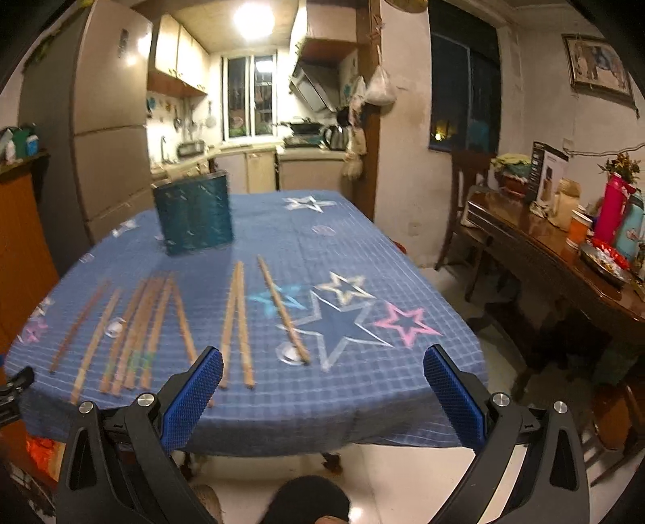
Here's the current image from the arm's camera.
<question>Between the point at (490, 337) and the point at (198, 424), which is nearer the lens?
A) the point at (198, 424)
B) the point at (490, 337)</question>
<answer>A) the point at (198, 424)</answer>
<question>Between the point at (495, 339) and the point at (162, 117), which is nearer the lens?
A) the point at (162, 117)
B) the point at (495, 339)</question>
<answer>B) the point at (495, 339)</answer>
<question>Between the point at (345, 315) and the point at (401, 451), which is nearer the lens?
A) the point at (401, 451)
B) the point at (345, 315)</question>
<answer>B) the point at (345, 315)</answer>
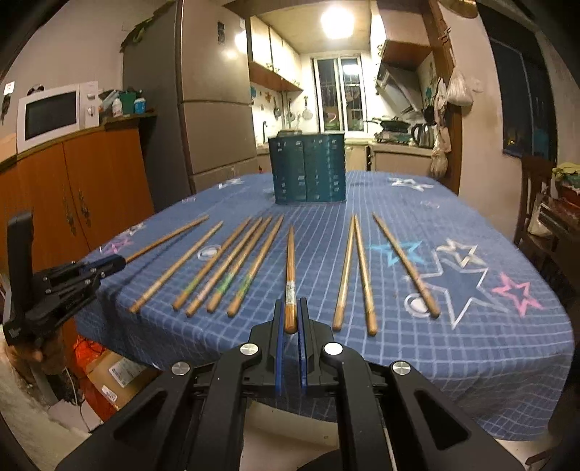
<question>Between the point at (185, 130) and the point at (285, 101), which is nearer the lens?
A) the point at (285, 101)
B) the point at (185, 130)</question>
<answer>B) the point at (185, 130)</answer>
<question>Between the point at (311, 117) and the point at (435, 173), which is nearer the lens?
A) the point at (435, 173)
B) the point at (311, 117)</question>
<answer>A) the point at (435, 173)</answer>
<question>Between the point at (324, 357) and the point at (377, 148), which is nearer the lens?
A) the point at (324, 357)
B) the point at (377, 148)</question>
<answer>A) the point at (324, 357)</answer>
